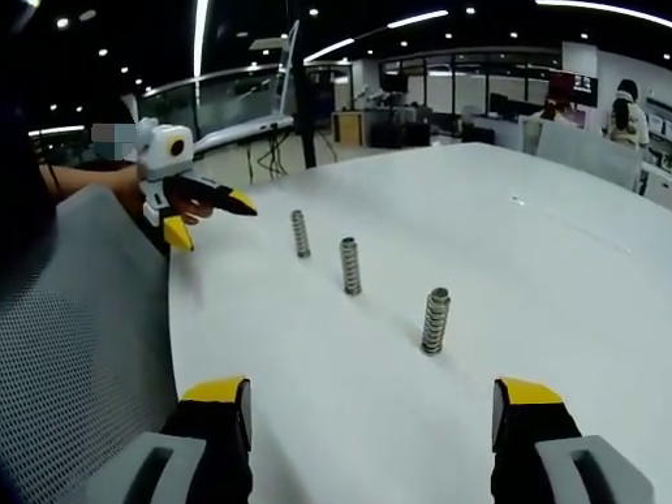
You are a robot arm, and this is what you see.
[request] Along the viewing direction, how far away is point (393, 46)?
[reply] 4680 mm, roughly.
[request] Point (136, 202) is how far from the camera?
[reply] The depth is 317 mm.
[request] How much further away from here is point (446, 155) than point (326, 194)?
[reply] That's about 283 mm.
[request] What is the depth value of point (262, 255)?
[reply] About 360 mm from the camera.
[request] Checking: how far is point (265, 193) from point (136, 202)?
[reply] approx 330 mm
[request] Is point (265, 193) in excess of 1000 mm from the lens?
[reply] nope
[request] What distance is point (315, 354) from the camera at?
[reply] Its depth is about 209 mm.
